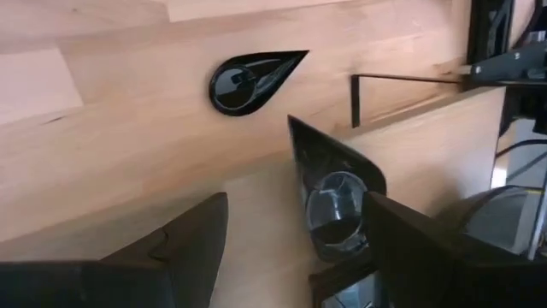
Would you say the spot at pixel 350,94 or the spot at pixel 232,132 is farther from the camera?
the spot at pixel 350,94

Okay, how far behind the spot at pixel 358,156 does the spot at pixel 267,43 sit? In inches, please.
~5.7 inches

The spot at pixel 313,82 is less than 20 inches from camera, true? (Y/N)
Y

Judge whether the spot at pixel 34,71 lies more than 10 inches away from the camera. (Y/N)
N

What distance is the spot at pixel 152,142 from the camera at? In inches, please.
~9.1 inches

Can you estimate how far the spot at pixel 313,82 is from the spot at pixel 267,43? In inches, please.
~2.6 inches

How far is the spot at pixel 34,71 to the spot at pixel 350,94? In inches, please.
~11.3 inches

